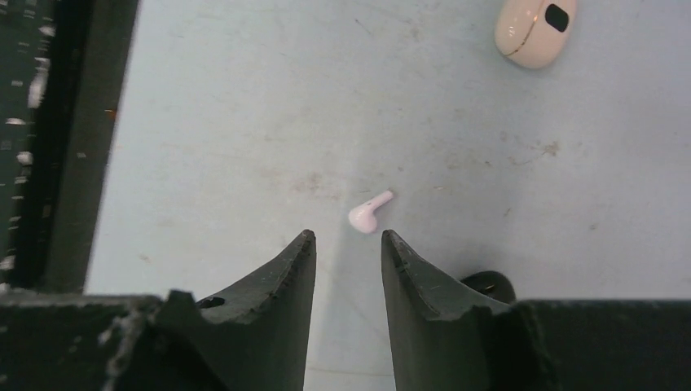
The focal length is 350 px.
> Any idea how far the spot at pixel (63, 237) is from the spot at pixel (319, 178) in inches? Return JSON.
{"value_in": 5.5}
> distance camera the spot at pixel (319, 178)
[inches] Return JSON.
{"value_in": 8.2}
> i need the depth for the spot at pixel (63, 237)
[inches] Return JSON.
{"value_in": 7.3}
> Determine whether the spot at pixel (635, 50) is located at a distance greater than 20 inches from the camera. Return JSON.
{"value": false}
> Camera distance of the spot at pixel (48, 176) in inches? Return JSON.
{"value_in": 7.1}
